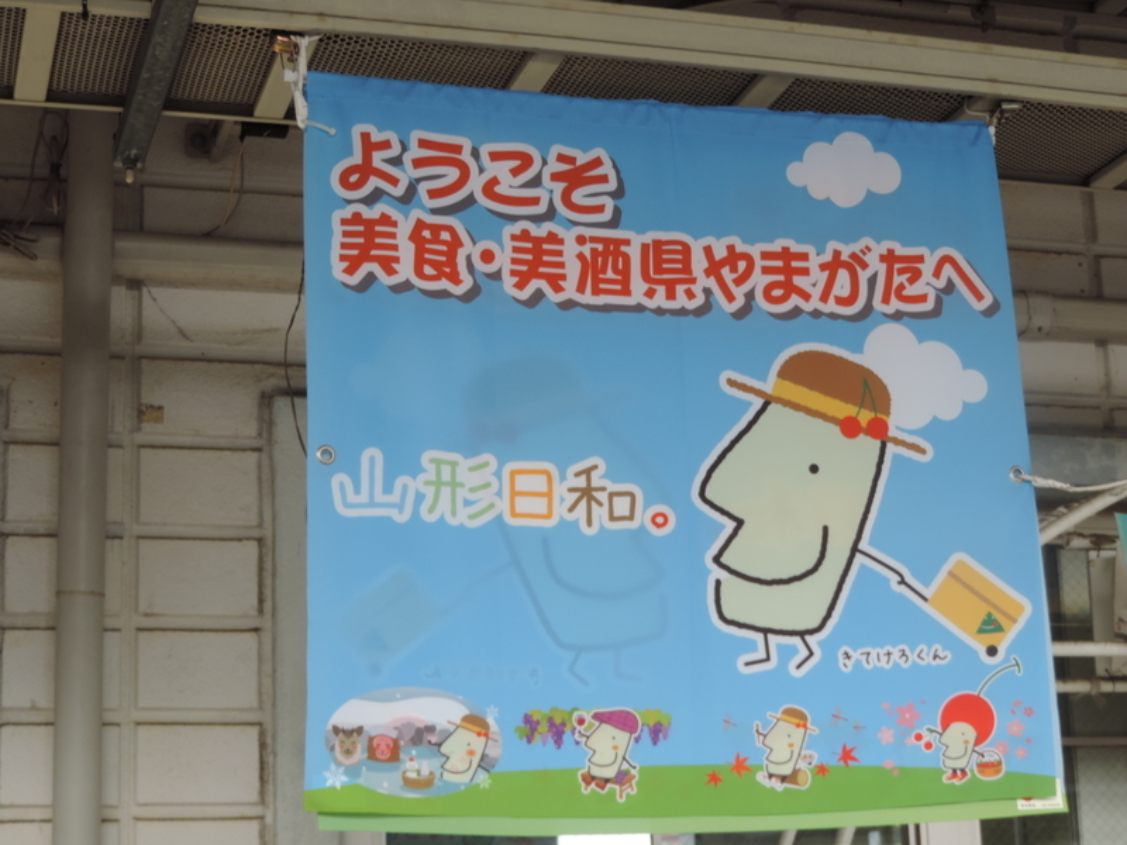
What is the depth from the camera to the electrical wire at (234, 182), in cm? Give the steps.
Opposite edges: (244, 138), (204, 236)
Physical size across the line of sight ≈ 25.0 cm
Size in pixels = √((244 − 204)² + (236 − 138)²) = 106 px
Focal length ≈ 2270 px
Depth = focal length × physical size ÷ size in pixels = 2270 × 25.0 ÷ 106 = 535.4 cm
